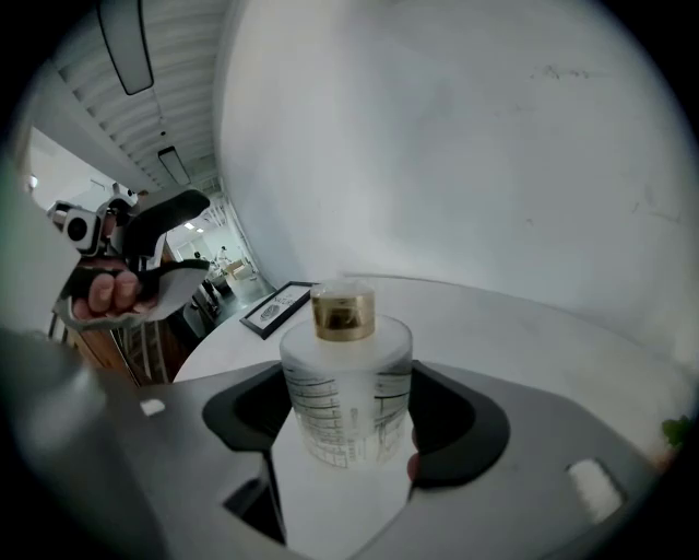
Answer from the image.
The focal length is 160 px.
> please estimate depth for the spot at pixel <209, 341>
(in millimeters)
386 millimeters.
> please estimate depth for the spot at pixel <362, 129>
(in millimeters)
256 millimeters.
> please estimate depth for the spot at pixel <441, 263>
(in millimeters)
288 millimeters.
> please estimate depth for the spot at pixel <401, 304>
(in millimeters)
299 millimeters.
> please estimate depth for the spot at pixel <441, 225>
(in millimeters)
253 millimeters.
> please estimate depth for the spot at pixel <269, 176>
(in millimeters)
685 millimeters.
